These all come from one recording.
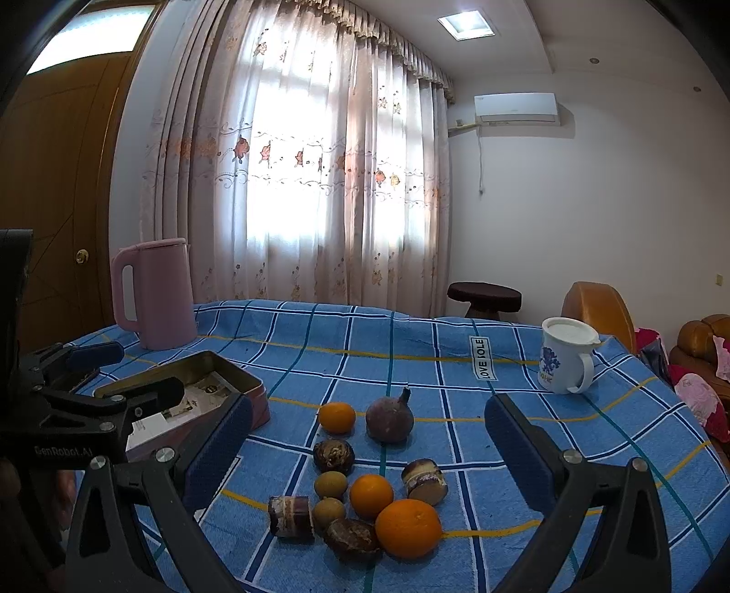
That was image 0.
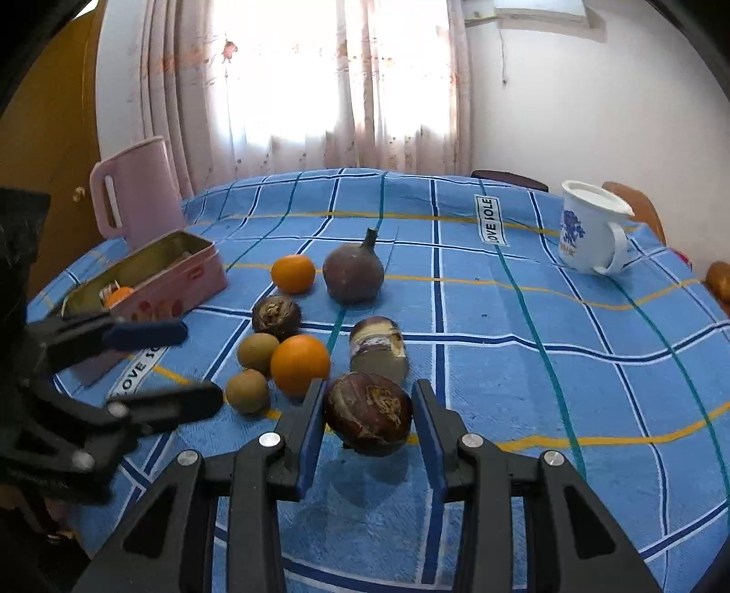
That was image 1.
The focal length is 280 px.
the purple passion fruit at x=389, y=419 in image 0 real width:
5 centimetres
